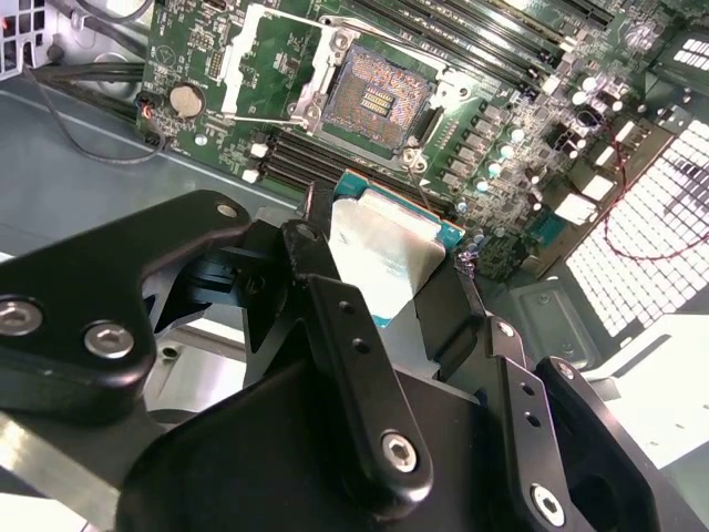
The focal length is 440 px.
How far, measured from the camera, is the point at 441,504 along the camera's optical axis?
67mm

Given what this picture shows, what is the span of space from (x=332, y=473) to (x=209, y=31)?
275mm

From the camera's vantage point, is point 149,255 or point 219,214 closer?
point 149,255

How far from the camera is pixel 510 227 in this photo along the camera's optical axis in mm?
336

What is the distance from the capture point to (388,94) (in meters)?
0.278

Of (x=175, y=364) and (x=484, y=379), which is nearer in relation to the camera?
(x=484, y=379)

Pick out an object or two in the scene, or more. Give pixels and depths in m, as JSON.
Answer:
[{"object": "square silvery cpu", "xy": [381, 249], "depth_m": 0.143}]

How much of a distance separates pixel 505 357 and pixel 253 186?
0.254 m

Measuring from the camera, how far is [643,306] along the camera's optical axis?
23.7cm

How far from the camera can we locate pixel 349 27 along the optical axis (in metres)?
0.255

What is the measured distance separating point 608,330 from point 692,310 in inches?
1.92

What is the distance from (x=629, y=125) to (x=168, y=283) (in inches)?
11.65

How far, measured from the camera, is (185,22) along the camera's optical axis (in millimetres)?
260

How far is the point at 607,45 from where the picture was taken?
0.853 feet

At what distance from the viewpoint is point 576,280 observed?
0.291m

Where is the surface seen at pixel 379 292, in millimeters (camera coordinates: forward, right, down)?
(146, 9, 9)

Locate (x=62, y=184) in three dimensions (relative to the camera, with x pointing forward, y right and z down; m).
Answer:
(0.243, -0.162, -0.044)

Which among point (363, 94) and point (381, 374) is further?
point (363, 94)
